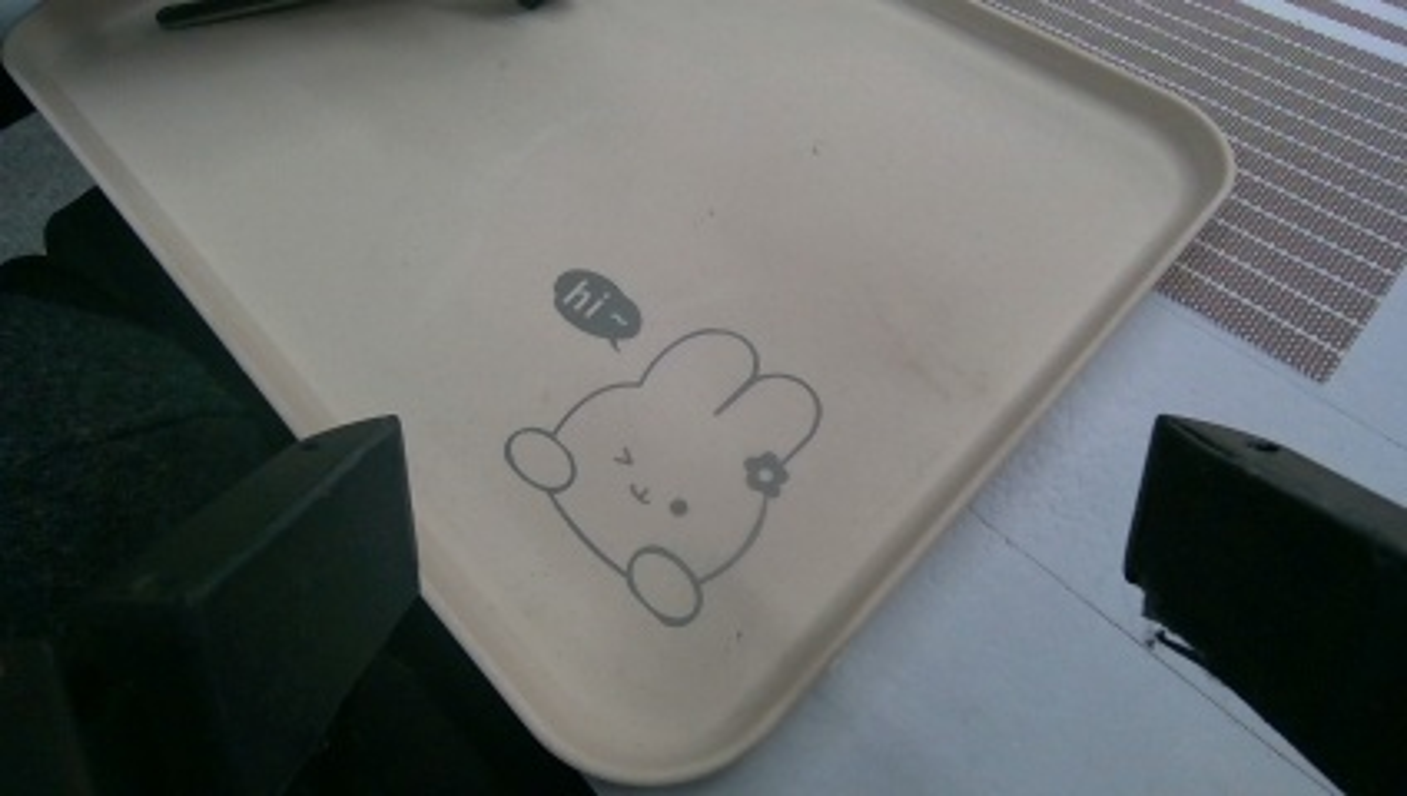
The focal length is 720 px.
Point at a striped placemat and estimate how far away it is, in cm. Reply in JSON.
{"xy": [1285, 270], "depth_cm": 21.5}
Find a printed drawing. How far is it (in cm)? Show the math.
Pixel: (658, 469)
Opposite edges: (584, 544), (758, 371)
Span in pixels = √((758 - 584)² + (544 - 371)²) = 245 px
Actual span ≈ 6.6 cm
Depth = focal length · actual span / span in pixels = 720 · 6.6 / 245 = 19.4 cm
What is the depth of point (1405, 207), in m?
0.226
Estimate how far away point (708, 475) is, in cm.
18.6
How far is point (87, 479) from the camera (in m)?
0.181
